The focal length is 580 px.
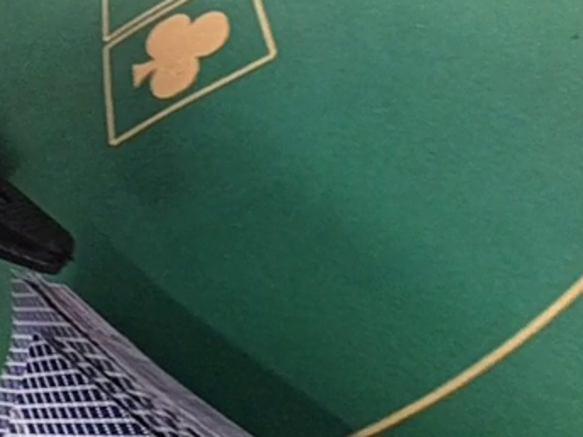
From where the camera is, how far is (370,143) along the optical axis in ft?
0.427

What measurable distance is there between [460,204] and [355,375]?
0.041 meters

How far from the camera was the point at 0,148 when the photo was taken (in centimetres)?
19.3

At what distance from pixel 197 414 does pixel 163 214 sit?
6.0 cm

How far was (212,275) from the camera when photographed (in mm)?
135

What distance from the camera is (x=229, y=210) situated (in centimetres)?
13.9

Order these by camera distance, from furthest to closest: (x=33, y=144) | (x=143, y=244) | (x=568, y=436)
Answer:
(x=33, y=144)
(x=143, y=244)
(x=568, y=436)

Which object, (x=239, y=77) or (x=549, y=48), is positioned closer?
(x=549, y=48)

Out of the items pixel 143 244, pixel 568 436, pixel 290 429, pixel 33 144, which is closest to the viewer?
pixel 568 436

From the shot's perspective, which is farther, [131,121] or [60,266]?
[131,121]

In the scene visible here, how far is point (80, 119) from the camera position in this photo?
0.177m

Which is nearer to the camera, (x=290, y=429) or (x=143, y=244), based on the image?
(x=290, y=429)

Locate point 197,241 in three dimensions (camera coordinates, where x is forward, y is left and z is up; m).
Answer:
(0.140, 0.023, -0.005)

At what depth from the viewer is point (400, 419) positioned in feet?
0.348

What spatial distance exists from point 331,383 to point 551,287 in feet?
0.159

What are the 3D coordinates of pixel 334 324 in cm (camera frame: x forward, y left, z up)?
(11.9, -0.9, -2.2)

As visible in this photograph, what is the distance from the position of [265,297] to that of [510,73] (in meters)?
0.075

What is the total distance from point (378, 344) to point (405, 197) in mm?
32

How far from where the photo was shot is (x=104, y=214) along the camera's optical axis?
0.157 m

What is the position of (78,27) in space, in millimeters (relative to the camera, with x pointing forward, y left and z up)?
(198, 80, 70)

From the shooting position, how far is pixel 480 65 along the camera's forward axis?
12.6 cm

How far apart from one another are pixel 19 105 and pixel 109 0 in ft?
0.163

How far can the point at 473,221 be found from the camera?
11.4 centimetres
